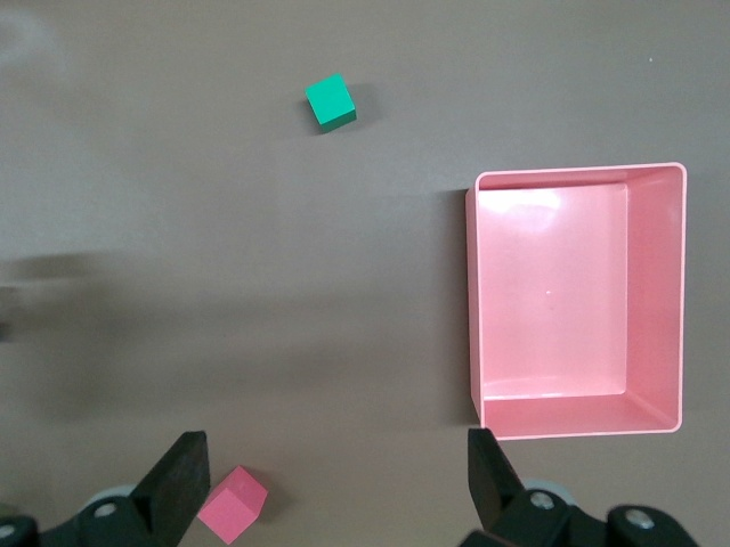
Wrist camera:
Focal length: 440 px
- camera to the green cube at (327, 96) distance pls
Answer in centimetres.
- 54.9 cm.
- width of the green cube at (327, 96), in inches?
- 1.9 in.
